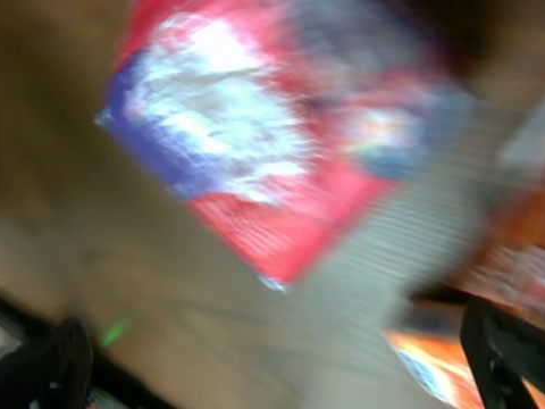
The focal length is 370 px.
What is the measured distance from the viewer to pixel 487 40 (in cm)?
14.1

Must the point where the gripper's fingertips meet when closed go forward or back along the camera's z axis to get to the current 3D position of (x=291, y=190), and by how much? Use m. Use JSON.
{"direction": "forward", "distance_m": 0.043}

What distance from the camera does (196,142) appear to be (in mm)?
150

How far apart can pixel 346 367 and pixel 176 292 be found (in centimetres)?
14.9

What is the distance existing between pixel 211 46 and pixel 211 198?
62mm

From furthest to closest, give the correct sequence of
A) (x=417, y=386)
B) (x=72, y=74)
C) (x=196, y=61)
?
(x=72, y=74), (x=417, y=386), (x=196, y=61)

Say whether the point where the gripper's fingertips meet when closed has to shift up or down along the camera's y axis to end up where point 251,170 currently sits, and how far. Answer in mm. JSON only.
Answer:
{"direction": "up", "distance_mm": 47}

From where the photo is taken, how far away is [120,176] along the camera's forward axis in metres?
0.28

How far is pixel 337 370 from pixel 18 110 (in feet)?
1.08

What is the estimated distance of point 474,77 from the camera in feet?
0.48

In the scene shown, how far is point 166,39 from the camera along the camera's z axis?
5.39 inches

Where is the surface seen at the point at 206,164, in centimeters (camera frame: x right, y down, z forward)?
(-2.8, -1.7, 15.2)

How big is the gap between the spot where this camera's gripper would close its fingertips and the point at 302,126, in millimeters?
69

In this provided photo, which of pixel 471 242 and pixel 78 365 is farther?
pixel 471 242

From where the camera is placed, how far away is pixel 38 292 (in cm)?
45.5

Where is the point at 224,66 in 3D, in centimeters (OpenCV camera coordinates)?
(-1.7, -4.9, 13.0)

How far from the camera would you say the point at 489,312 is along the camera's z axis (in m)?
0.08

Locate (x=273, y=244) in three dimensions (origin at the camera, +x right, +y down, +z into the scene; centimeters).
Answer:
(0.0, 1.7, 15.7)

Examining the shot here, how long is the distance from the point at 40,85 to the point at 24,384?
27.8 cm

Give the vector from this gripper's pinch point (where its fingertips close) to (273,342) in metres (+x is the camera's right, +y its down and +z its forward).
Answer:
(0.003, 0.070, 0.185)

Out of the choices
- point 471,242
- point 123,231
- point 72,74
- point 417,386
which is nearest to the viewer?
point 471,242

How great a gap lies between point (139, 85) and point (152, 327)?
27.3 cm

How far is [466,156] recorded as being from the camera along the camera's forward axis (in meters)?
0.16

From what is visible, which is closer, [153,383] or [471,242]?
[471,242]

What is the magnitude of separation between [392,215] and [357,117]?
88mm

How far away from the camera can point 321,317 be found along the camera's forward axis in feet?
0.80

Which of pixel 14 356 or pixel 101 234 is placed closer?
pixel 14 356
